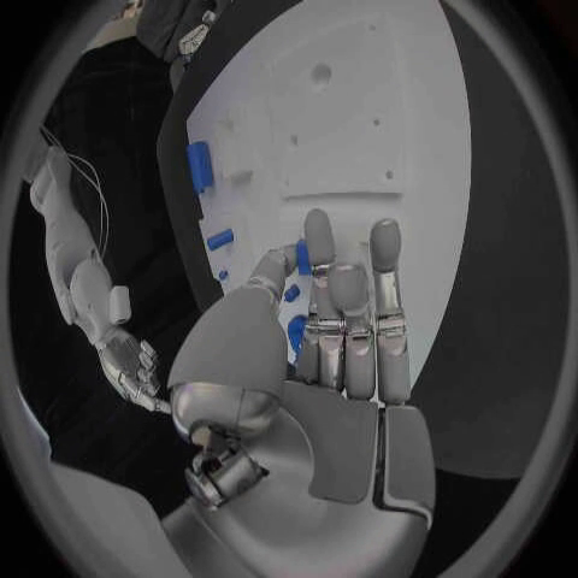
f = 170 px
Given 0.09m, is pixel (418, 305) nearer the camera than that? True or false?
Answer:
False.
Now find how far pixel (237, 218) is from pixel (357, 135). (in m) Roughly is fine. Just the number.
Answer:
0.16
If I'm looking through this camera, how far away is pixel (357, 135)? (in m) Roughly is fine. Just the number.
Answer:
0.09
Measure how far pixel (387, 188) and pixel (438, 325) are from each other. (in m) Roughly is fine. Just the number.
Answer:
0.10
What depth would a depth sensor at the camera report for pixel (237, 218)? (in m) Roughly is fine. Just the number.
Answer:
0.20
